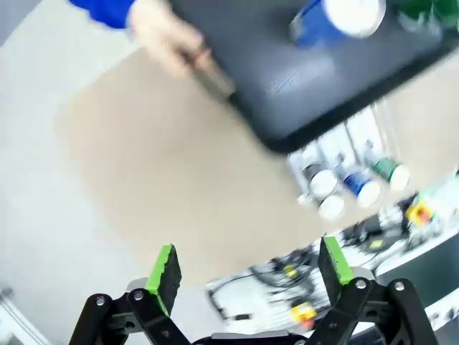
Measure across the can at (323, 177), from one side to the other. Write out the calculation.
True size ≈ 5.0 cm
Edge pixels: (308, 184), (334, 173)
Size in pixels = √((334 − 308)² + (184 − 173)²) = 28 px
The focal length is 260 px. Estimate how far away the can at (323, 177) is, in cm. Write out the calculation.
Depth = focal length × true size ÷ size in pixels = 260 × 5.0 ÷ 28 = 46.4 cm
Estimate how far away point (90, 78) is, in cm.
130.3
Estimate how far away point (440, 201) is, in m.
0.667
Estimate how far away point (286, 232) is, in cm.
62.4
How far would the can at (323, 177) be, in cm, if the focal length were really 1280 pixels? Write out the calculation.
Depth = focal length × true size ÷ size in pixels = 1280 × 5.0 ÷ 28 = 228.6 cm
